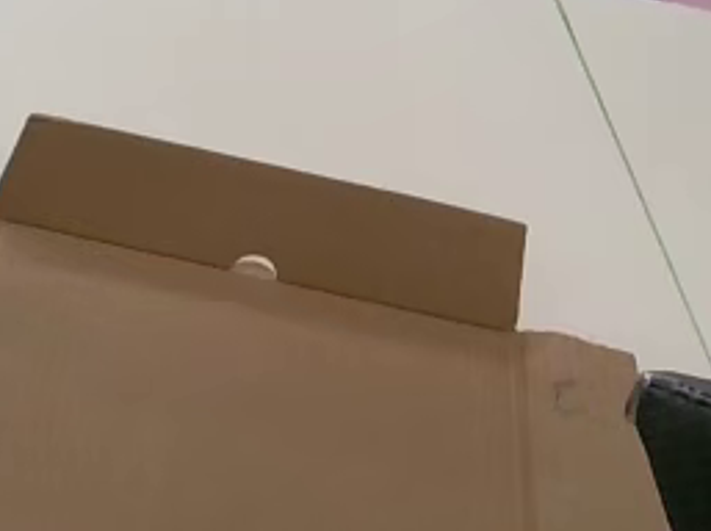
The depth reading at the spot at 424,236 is 37.7 centimeters.
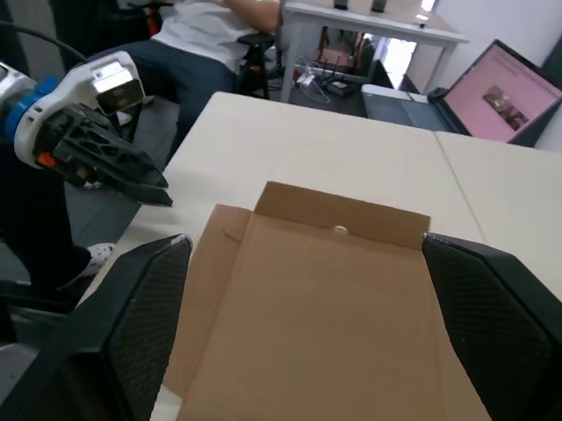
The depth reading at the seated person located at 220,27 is 129.8 centimeters.
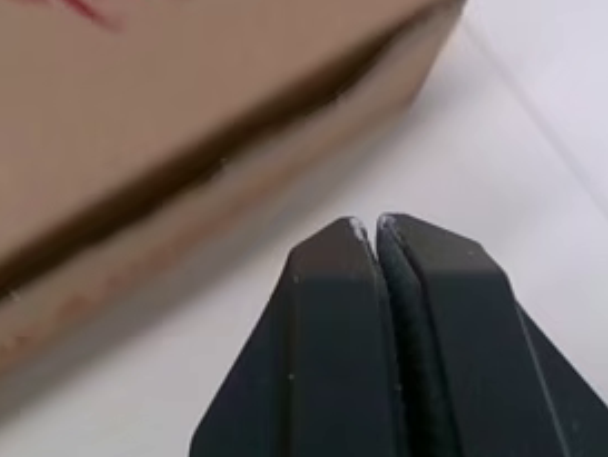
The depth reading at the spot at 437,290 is 7.4 centimeters.
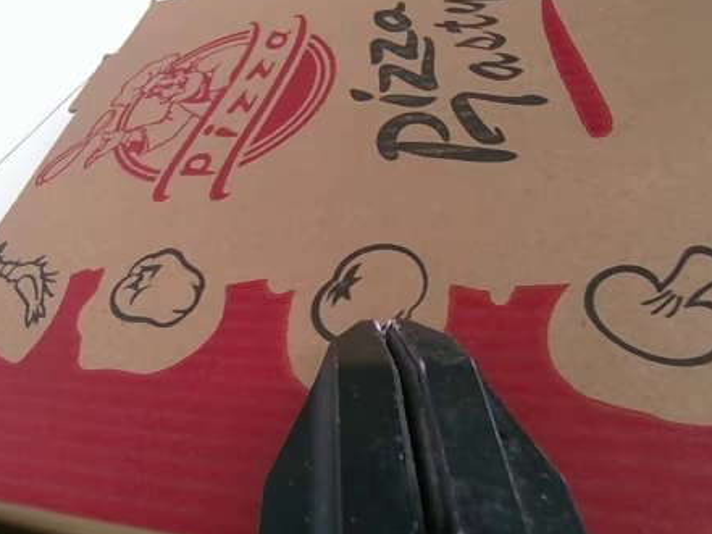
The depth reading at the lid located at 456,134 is 13.8 centimeters.
